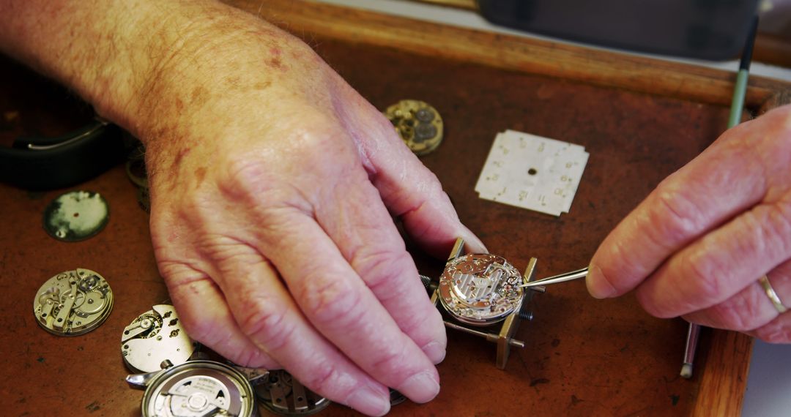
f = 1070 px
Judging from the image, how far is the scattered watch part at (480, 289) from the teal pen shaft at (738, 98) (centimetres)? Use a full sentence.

A string stretched from the scattered watch part at (480, 289) to the teal pen shaft at (738, 98) would measure 12.7 cm.

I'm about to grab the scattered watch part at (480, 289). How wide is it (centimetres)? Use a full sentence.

The scattered watch part at (480, 289) has a width of 2.6 cm.

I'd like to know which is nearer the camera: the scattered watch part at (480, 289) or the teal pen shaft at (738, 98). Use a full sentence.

Of the teal pen shaft at (738, 98) and the scattered watch part at (480, 289), the one nearer the lens is the scattered watch part.

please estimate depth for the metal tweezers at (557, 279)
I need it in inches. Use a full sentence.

In this image, the depth of the metal tweezers at (557, 279) is roughly 13.0 in.

